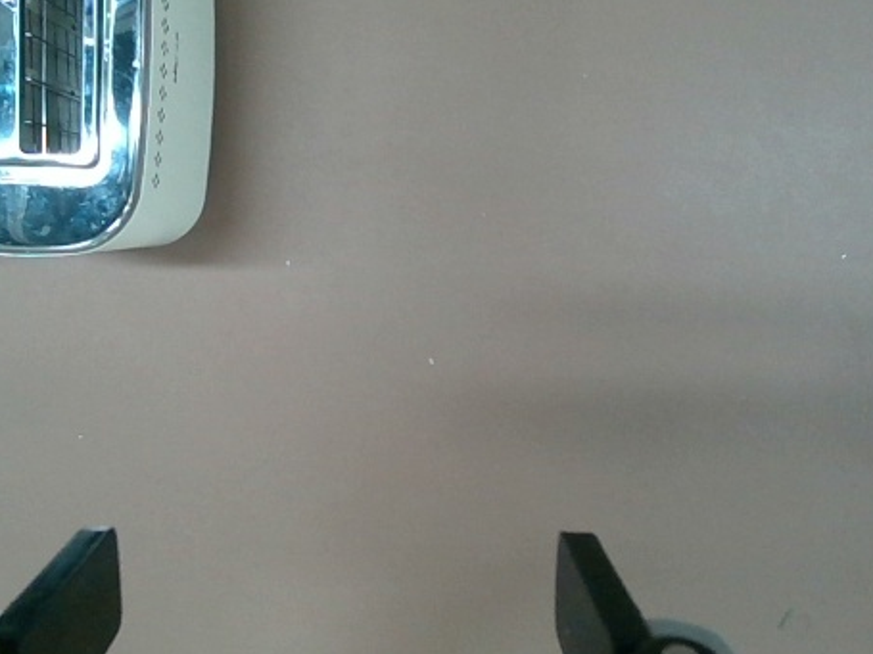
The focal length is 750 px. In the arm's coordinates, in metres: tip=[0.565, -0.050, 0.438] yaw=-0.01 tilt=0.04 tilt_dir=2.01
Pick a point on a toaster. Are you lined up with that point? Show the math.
Toaster: at (47, 4)
Going straight down, the gripper lands at: (381, 342)
Gap right in the picture ≈ -0.194 m
Gap up in the picture ≈ 0.224 m
Picture right, in the arm's axes = (cos(yaw), sin(yaw)) = (cos(-0.01), sin(-0.01)) = (1.000, -0.010)
Picture up, in the arm's axes = (-sin(yaw), cos(yaw)) = (0.010, 1.000)
Move = gap right × picture right + gap up × picture up = -0.194 × (1.000, -0.010) + 0.224 × (0.010, 1.000) = (-0.192, 0.226) m
Goal = tip + move = (0.565, -0.050) + (-0.192, 0.226) = (0.373, 0.176) m
Length of the move = √((-0.192)² + 0.226²) = 0.297 m
Lined up (within 0.02 m)? 0.297 ≥ 0.02, so no
